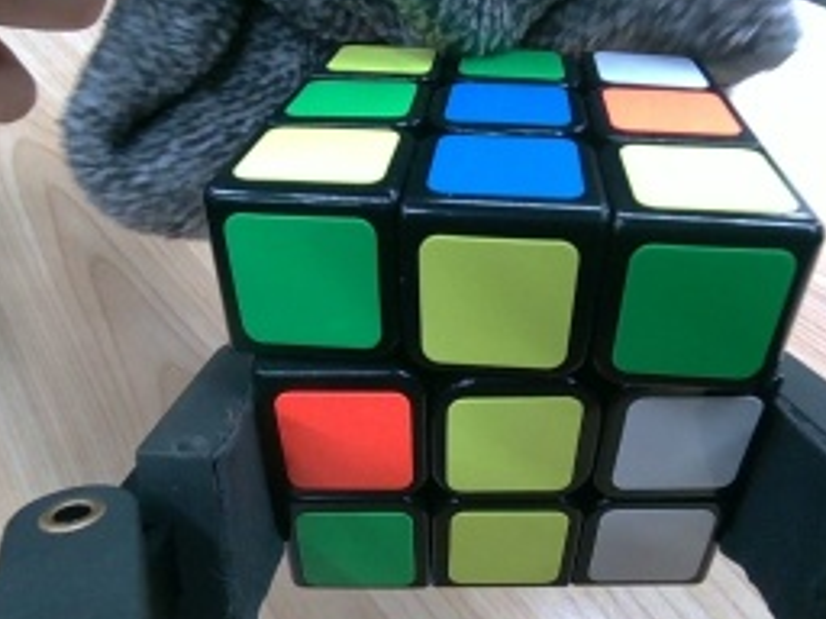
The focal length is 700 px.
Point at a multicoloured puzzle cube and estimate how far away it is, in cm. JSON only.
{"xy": [517, 230], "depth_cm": 6.4}
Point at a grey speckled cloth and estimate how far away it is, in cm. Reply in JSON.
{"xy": [227, 20], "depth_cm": 11.9}
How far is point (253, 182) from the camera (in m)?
0.07
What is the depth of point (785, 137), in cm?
33.1
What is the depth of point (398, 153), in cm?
7.1
